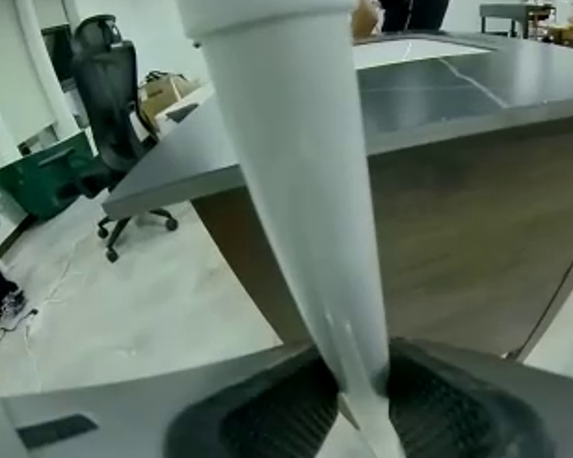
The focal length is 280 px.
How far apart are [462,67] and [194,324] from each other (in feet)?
3.783

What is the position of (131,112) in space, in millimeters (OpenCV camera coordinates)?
(-851, -585, 1415)

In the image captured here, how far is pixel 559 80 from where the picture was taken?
119mm

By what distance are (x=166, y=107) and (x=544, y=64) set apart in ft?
13.123

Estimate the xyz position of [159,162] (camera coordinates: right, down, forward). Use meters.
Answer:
(-0.077, -0.037, 0.167)

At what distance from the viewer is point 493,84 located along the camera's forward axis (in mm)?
135

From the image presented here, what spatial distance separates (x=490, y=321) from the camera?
1.113 feet

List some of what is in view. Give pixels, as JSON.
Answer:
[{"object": "white tapered handle", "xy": [281, 66]}]

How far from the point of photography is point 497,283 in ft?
0.916

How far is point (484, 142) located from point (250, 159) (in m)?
0.181

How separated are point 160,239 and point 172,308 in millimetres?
556

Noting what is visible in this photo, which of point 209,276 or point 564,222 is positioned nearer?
point 564,222

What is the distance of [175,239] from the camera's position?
1.580 meters

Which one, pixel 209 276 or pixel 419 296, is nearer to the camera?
pixel 419 296

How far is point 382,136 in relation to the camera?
0.116 m

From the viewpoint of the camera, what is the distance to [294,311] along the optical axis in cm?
27.5

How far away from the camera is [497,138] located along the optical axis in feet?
0.521

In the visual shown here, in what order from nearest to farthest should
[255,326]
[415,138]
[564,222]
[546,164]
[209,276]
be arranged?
[415,138]
[546,164]
[564,222]
[255,326]
[209,276]
